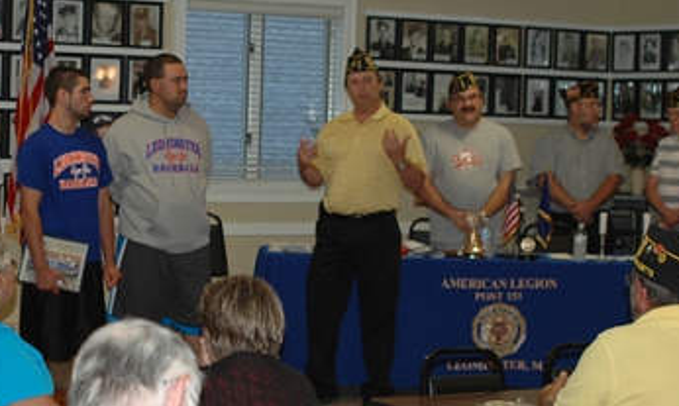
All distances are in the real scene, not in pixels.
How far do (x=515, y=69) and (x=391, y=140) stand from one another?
4179mm

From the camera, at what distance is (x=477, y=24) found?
12.0 metres

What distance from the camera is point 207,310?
151 inches

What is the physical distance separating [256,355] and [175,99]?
13.1 feet

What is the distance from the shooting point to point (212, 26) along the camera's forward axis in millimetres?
10997

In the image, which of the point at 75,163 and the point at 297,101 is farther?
the point at 297,101

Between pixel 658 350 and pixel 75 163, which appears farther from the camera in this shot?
pixel 75 163

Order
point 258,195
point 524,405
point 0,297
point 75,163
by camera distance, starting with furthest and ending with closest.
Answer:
point 258,195 → point 75,163 → point 524,405 → point 0,297

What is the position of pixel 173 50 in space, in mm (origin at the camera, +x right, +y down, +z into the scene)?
(-1168, -1078, 10634)

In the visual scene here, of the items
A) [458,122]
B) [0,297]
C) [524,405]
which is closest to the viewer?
[0,297]

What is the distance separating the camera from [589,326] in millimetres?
8674

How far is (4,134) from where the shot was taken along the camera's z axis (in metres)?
10.1

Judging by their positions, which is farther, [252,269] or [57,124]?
[252,269]

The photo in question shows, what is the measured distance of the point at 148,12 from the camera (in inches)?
413

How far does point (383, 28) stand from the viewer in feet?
37.7

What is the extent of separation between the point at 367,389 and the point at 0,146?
10.9ft

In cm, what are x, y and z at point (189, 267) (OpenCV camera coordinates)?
(-76, 33, 761)

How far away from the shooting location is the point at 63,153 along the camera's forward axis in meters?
7.20

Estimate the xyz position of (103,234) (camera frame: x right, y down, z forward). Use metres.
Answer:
(-1.16, 0.15, 7.34)

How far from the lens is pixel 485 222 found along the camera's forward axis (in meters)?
8.67

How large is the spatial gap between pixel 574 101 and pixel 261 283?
6.35 meters

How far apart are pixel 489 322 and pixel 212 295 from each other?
4734 millimetres

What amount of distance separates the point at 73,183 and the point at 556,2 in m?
6.15
